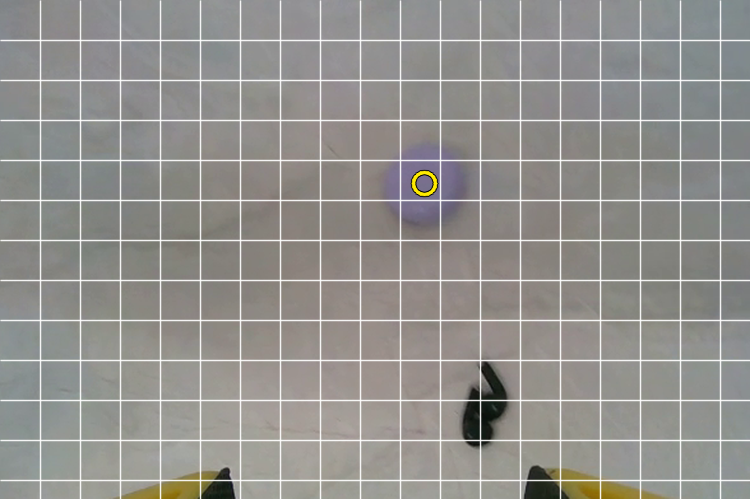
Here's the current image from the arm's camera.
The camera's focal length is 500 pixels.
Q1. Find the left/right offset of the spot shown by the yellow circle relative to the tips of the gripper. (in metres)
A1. 0.030 right

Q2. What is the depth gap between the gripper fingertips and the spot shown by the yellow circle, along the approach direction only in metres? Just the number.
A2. 0.236

